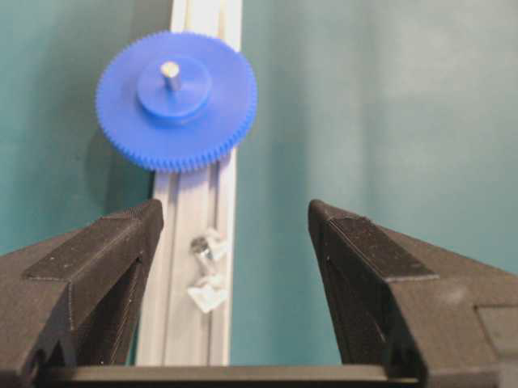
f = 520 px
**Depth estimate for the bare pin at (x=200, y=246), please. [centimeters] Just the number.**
30.8

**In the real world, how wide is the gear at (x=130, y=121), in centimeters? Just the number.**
12.1

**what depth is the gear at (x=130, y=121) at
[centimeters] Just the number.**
37.2

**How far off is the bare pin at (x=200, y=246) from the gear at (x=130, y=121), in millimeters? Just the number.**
120

